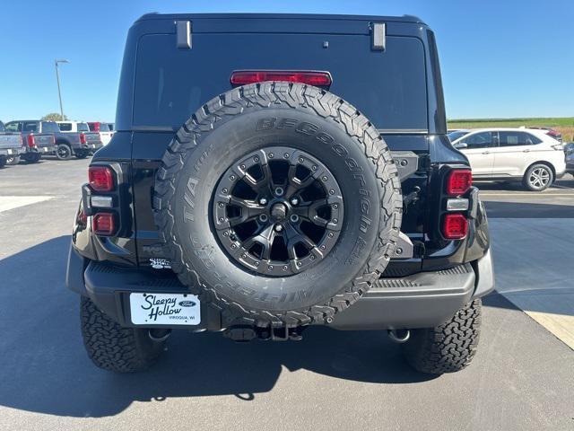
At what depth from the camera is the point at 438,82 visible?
2467 mm

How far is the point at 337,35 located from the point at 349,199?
1039 millimetres

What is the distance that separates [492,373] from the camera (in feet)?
9.49

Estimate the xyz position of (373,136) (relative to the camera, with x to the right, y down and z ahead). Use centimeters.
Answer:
(38, -34, 196)

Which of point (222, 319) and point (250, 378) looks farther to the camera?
point (250, 378)

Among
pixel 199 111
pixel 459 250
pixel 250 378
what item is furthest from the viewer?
pixel 250 378

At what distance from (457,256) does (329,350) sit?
4.27ft

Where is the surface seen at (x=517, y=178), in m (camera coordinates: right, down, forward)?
(5.98, -0.97, 11.60)

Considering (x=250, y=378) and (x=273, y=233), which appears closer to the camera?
(x=273, y=233)

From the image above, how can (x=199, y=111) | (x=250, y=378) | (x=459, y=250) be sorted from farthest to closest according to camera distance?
1. (x=250, y=378)
2. (x=459, y=250)
3. (x=199, y=111)

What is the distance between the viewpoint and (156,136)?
7.54ft

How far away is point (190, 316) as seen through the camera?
2.19 m

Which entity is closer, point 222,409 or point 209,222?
point 209,222

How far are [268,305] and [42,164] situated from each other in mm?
21117

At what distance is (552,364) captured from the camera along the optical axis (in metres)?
3.01

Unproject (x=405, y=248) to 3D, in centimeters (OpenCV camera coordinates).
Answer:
(60, 16, 225)

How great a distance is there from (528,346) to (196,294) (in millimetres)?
2567

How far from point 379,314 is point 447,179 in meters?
0.75

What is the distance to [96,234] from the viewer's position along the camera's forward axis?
2297 mm

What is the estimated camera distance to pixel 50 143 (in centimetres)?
2006

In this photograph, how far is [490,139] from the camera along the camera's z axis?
37.9 feet

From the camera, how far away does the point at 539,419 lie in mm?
2434

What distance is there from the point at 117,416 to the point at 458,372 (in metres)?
2.12
